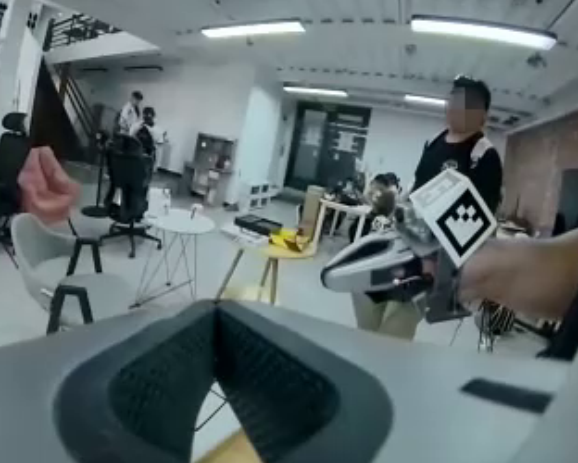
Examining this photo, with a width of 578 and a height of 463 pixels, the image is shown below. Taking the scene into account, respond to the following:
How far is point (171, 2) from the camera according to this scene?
7.921 ft

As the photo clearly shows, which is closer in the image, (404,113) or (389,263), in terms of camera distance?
(389,263)

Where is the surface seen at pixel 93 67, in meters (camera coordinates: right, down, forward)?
(-4.118, -3.467, 4.316)

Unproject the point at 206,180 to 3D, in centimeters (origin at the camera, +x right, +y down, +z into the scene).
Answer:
(-145.6, -89.2, 478.9)

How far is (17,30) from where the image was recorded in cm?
144.4

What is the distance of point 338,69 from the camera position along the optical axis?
449.0cm

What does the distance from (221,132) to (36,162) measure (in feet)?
10.104

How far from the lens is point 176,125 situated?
4546 millimetres

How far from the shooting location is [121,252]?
7.827 feet

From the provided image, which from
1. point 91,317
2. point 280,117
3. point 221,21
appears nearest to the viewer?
point 91,317

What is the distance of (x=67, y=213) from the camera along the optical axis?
83.39 inches

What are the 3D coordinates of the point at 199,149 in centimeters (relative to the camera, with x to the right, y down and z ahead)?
(-157.1, -145.2, 463.1)

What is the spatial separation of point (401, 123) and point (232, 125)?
3.096 meters

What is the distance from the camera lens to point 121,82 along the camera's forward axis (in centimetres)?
437.2

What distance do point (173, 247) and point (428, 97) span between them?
4.549m

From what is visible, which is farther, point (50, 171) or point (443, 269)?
point (50, 171)

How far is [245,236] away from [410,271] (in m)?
1.329

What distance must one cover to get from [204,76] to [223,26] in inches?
85.07

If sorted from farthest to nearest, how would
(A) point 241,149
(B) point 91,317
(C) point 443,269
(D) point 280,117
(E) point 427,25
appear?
(D) point 280,117 → (A) point 241,149 → (E) point 427,25 → (B) point 91,317 → (C) point 443,269

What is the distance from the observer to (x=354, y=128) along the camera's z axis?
197.37 inches

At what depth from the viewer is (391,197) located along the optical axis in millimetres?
3855

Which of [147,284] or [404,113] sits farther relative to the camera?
[404,113]

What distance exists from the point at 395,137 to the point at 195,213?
4.497 metres
